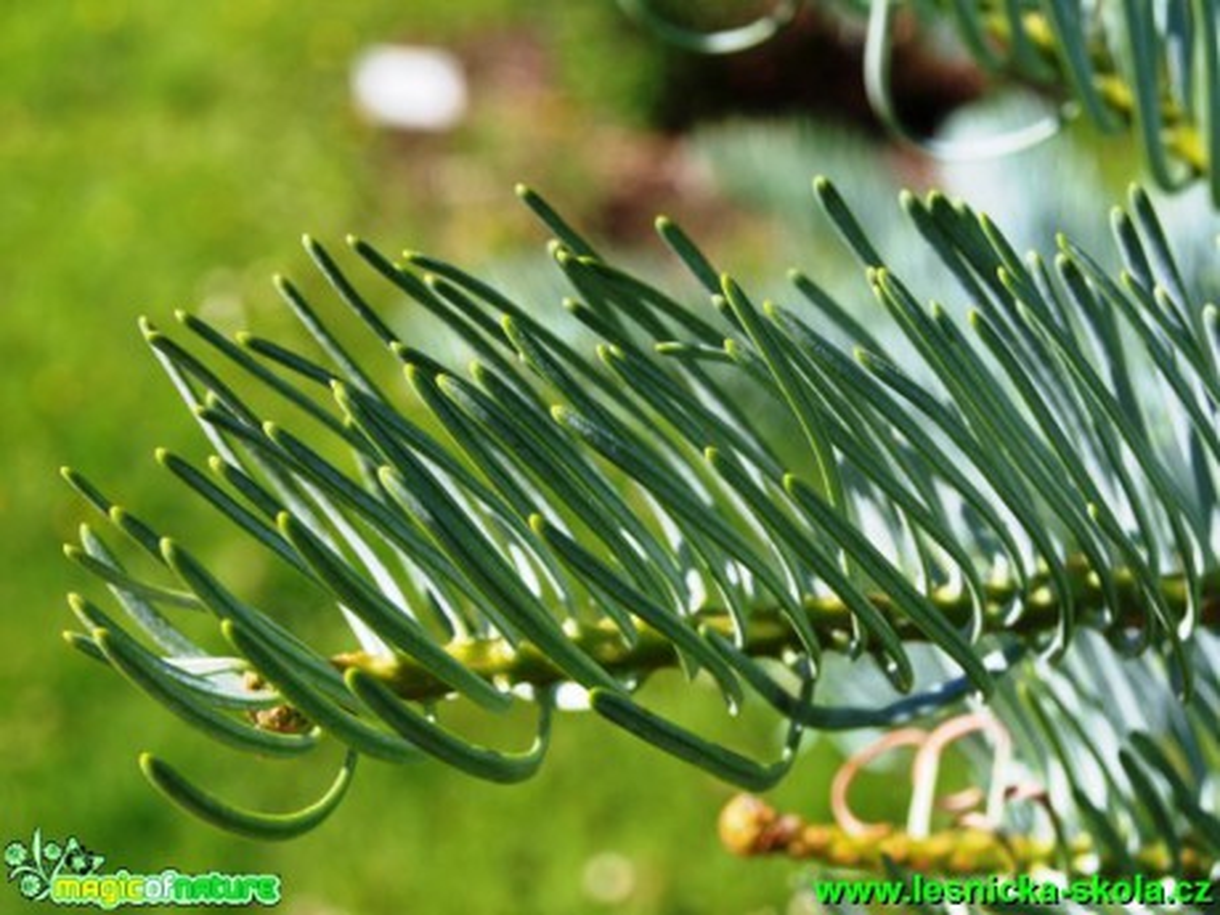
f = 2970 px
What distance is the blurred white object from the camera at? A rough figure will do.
2.3m from the camera.

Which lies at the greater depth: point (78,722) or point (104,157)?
It would be point (104,157).

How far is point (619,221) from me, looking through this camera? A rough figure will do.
Estimated at 2.2m.

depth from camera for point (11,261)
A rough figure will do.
Roughly 2.1m from the viewpoint.

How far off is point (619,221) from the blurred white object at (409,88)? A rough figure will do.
That's roughly 0.2m.

